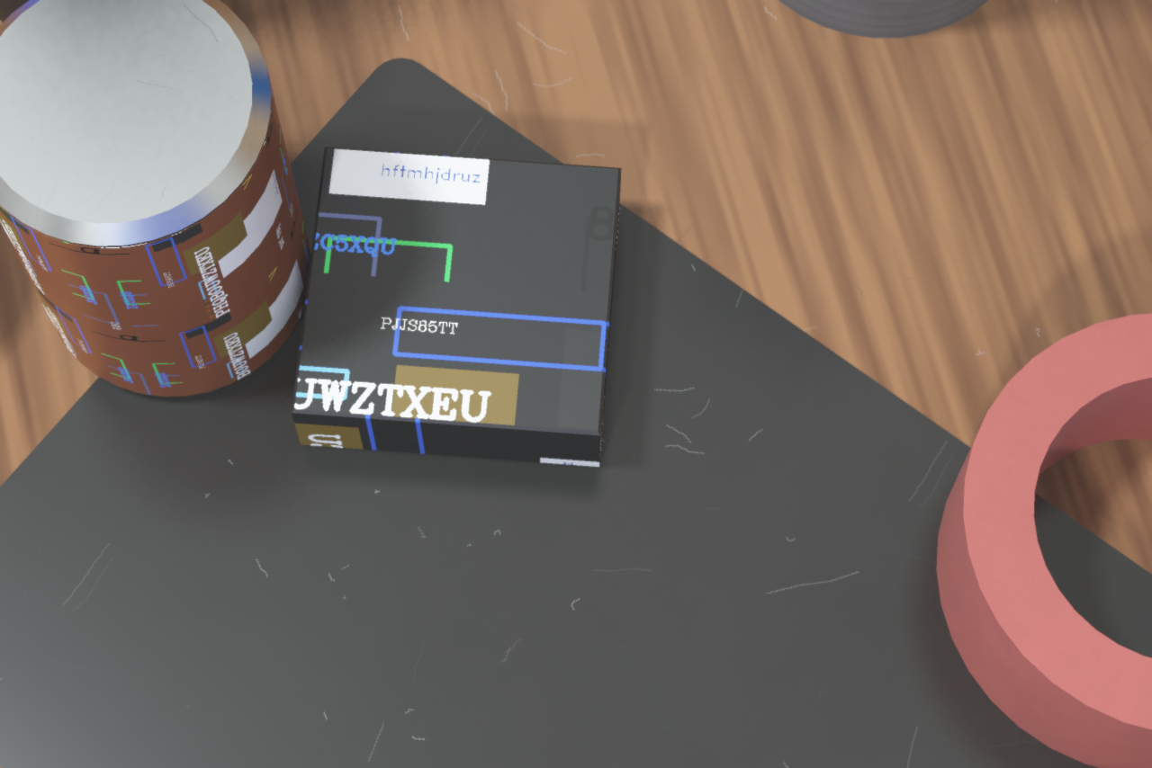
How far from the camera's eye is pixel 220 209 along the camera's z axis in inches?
23.24

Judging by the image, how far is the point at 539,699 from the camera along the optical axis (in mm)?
654

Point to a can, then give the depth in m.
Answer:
(150, 189), 0.585 m

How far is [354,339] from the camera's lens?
0.661 m

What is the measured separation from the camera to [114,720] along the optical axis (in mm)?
652

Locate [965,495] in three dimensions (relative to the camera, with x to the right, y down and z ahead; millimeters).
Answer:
(98, 28, 624)

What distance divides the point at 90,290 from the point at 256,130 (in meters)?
0.061

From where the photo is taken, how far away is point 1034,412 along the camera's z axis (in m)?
0.632

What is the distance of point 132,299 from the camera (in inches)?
24.19

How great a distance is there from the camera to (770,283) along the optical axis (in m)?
0.697

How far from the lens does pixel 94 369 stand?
0.676 m

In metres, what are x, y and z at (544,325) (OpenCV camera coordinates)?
(-0.009, -0.015, 0.663)

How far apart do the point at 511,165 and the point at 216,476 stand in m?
0.117

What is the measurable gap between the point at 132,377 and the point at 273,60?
0.111 metres

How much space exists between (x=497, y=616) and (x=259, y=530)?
0.225ft

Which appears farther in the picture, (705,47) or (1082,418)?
(705,47)

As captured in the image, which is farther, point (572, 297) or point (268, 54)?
point (268, 54)

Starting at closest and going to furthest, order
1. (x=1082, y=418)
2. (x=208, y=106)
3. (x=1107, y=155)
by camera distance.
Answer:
(x=208, y=106) → (x=1082, y=418) → (x=1107, y=155)
